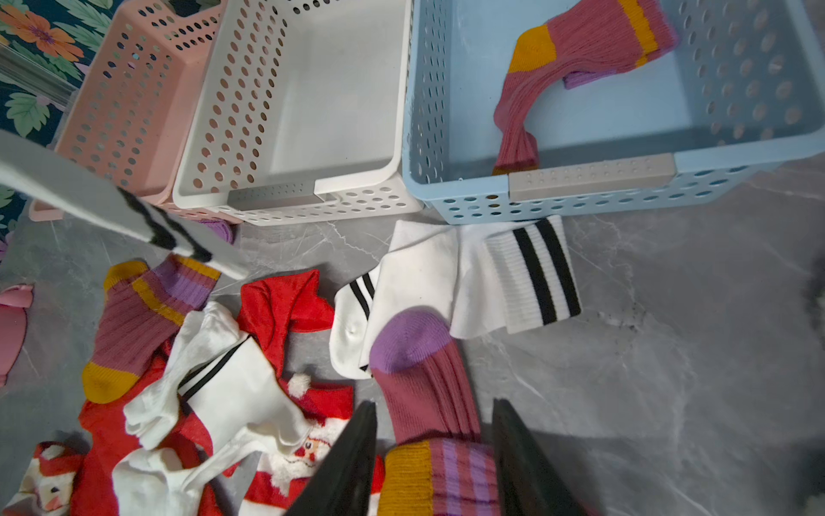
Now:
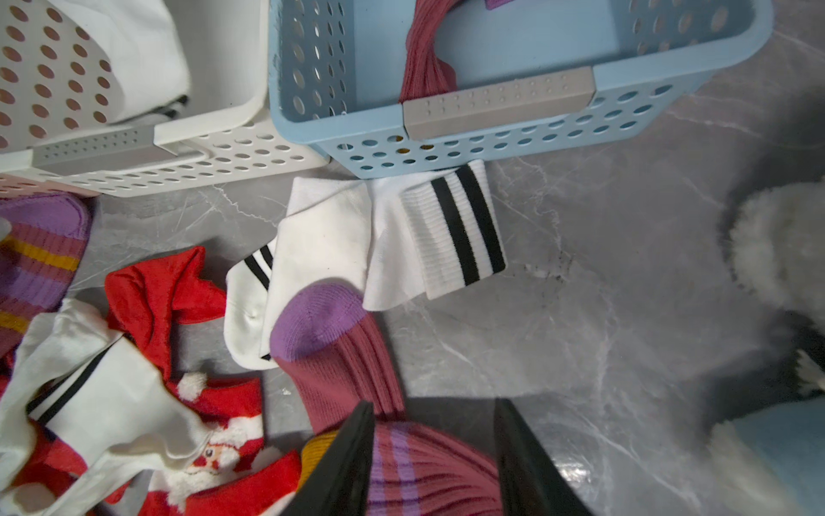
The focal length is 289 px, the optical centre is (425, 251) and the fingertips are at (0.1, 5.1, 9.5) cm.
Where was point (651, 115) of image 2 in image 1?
[727, 187]
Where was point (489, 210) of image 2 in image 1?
[566, 259]
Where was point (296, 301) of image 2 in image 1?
[395, 323]
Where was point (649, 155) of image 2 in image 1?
[725, 220]
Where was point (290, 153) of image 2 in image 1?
[397, 201]
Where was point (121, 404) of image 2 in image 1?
[242, 392]
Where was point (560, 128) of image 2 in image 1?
[636, 194]
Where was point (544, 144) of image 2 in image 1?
[619, 205]
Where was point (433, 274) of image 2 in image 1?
[514, 312]
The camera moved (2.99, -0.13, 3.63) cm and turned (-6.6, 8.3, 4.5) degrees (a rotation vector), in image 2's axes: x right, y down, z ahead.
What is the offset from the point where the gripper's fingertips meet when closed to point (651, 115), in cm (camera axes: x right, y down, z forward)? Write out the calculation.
Match in image 1: (727, 187)
Lens distortion: small, but non-square pixels can throw off triangulation
Estimated depth ≈ 16.1 cm
Right of the camera ≈ 12.6 cm
Down from the camera ≈ -7.0 cm
Offset = (right, down, depth) − fingertips = (12.6, -7.0, 16.1) − (0.1, 5.1, 9.5) = (12.5, -12.1, 6.6) cm
Is that point where the fingertips would close? no
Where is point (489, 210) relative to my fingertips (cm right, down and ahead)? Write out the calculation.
Match in image 1: (566, 259)
Lens distortion: small
Corrected for the turn = (566, 259) rotated by (6.6, -8.3, -4.5) degrees = (517, 217)
Parallax in x = 517 − 489 = 28 px
Pixels from centre = 517 − 425 = 92 px
Depth = (focal length × move right − pixels from centre × move ahead) / parallax = (289 × 2.99 − 92 × 3.63) / 28 = (864.11 − 333.96) / 28 = 530.15 / 28 = 18.9 cm
Right of the camera ≈ 4.2 cm
Down from the camera ≈ -2.5 cm
Offset = (right, down, depth) − fingertips = (4.2, -2.5, 18.9) − (0.1, 5.1, 9.5) = (4.1, -7.6, 9.4) cm
Is that point where the fingertips would close? no
